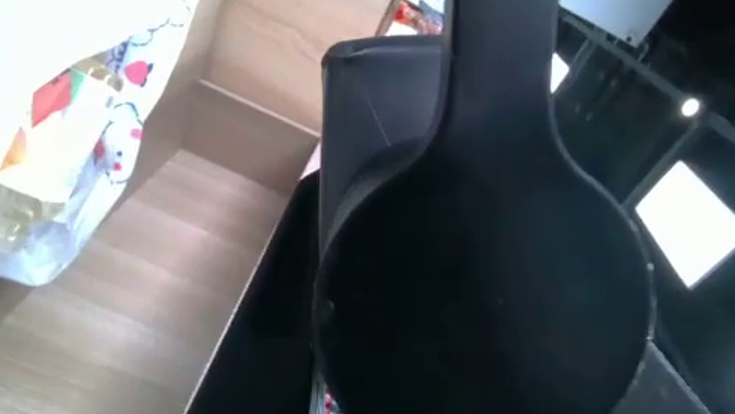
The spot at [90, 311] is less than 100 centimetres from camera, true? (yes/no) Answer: Yes.
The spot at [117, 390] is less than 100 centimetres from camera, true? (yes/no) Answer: Yes.
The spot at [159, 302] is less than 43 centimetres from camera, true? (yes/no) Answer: No.
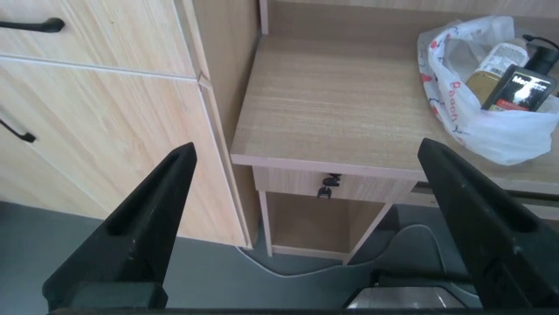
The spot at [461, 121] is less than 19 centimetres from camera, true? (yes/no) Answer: No.
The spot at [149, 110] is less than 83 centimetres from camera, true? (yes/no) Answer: Yes.
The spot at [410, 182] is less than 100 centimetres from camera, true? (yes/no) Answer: Yes.
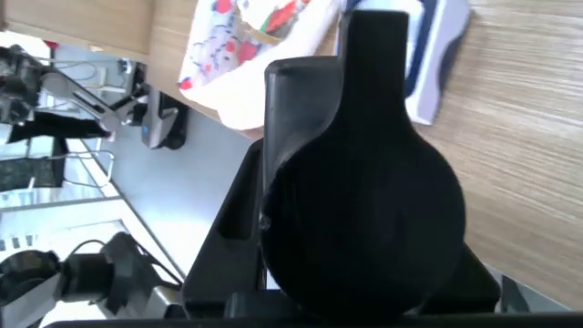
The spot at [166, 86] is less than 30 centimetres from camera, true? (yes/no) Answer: No.
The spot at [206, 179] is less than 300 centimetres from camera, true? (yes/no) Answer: Yes.
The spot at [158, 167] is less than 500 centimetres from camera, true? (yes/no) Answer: Yes.
